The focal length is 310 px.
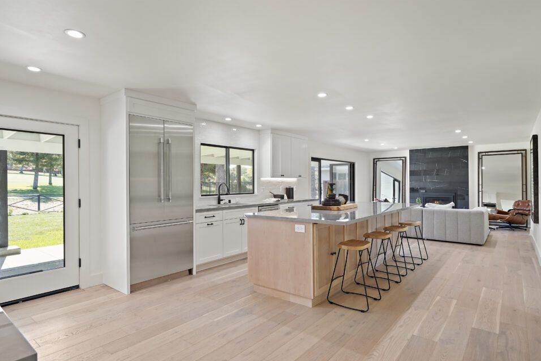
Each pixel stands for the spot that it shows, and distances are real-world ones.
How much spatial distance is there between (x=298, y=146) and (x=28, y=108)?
5.00 metres

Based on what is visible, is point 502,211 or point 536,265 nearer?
point 536,265

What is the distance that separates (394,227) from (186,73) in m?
3.58

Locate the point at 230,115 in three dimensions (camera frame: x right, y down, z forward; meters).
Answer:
(-0.67, -1.09, 5.21)

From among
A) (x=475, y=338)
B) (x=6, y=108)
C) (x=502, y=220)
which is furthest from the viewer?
(x=502, y=220)

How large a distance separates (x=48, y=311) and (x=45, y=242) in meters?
0.85

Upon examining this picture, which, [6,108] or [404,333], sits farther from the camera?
[6,108]

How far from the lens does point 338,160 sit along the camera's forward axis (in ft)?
32.3

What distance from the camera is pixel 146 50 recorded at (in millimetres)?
2702

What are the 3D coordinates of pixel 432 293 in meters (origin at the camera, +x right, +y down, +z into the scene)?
(1.94, 1.36, 3.72)

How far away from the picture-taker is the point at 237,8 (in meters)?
2.07

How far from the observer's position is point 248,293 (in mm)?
3758

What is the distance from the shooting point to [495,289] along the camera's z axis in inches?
150

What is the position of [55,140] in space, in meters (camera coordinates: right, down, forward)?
(-2.62, -0.49, 3.82)

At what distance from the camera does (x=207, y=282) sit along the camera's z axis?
4182mm

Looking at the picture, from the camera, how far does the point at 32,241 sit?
362cm

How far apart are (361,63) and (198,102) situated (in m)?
2.35

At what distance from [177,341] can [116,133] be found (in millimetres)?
2602

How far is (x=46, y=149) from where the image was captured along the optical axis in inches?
148

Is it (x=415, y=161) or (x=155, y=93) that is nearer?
(x=155, y=93)

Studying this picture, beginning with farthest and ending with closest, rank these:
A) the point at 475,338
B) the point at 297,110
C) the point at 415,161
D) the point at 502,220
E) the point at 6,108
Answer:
the point at 415,161 → the point at 502,220 → the point at 297,110 → the point at 6,108 → the point at 475,338

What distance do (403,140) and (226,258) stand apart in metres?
5.87

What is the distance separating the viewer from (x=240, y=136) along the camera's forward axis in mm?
6193
